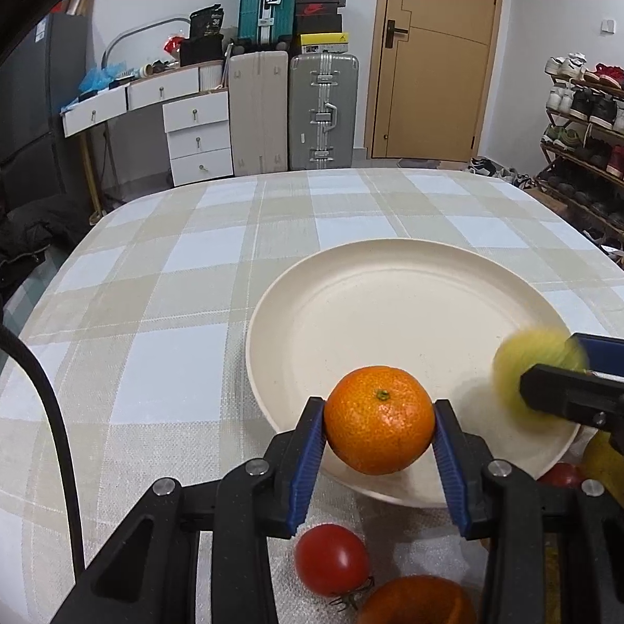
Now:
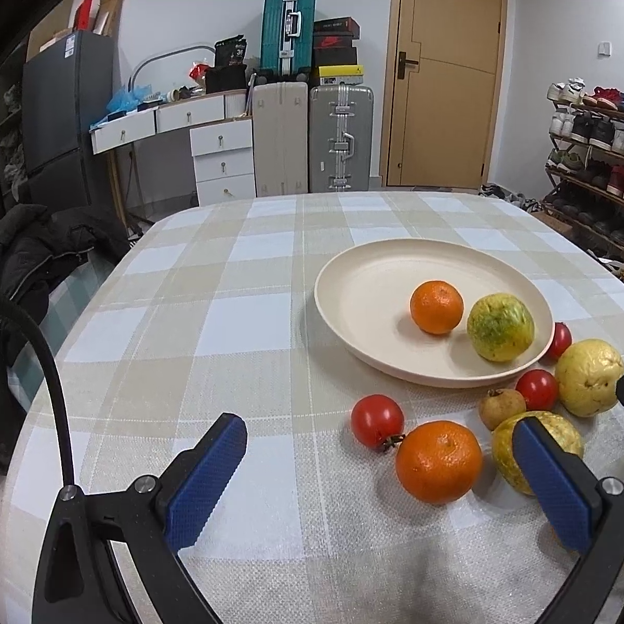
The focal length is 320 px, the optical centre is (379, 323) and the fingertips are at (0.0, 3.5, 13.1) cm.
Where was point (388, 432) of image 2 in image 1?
[345, 589]
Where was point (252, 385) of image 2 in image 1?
[171, 471]
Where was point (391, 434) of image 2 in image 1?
[349, 591]
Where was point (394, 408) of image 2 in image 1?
[353, 545]
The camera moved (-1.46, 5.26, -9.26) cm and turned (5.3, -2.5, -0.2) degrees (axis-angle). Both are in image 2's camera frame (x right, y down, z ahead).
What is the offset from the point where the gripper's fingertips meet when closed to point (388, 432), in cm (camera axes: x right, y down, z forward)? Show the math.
Same point in image 1: (345, 589)
Lens distortion: too large to triangulate
Depth: about 19.9 cm
Right of the camera: about 0.6 cm
Down from the camera: about 7.0 cm
Offset = (right, down, depth) - fingertips = (0.6, 7.0, 19.9) - (0.0, 3.5, 13.1) = (0.6, 3.5, 6.8) cm
Between the fingers? no
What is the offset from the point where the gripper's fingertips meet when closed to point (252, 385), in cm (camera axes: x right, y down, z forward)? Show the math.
Same point in image 1: (171, 471)
Lens distortion: too large to triangulate
Depth: about 23.0 cm
Right of the camera: about -9.8 cm
Down from the camera: about 4.8 cm
Offset = (right, down, depth) - fingertips = (-9.8, 4.8, 23.0) - (0.0, 3.5, 13.1) = (-9.8, 1.3, 9.9) cm
Between the fingers? no
